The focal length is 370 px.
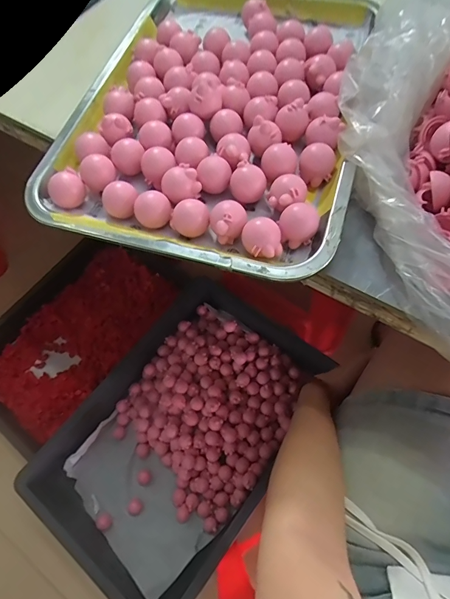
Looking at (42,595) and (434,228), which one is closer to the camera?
(434,228)

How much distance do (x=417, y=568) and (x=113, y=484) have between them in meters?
0.66

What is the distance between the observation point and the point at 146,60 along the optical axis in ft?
1.21

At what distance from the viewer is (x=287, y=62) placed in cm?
34.6

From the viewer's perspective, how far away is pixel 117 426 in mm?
855

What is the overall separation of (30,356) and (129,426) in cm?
41.7

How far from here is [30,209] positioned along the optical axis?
11.93 inches

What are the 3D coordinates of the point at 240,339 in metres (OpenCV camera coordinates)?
(0.037, 0.097, 0.871)

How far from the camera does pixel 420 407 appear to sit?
37.2 cm

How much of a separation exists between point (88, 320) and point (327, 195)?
898 mm

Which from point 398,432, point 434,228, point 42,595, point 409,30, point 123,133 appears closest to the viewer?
point 434,228

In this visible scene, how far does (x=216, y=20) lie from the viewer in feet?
1.39

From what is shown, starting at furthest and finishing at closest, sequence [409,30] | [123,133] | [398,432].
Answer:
[398,432] > [123,133] > [409,30]

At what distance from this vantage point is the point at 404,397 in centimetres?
38.1

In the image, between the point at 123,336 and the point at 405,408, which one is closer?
the point at 405,408

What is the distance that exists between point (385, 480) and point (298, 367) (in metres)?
0.49

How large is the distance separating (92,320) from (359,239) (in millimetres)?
901

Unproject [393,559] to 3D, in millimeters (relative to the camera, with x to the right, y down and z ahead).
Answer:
(148, 229, 316)

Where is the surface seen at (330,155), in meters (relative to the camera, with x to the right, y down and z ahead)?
(0.086, -0.117, 0.299)

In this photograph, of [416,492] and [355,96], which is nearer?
[355,96]

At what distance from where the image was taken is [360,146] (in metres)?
0.28

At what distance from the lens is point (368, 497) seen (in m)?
0.35

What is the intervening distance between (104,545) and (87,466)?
15.5cm
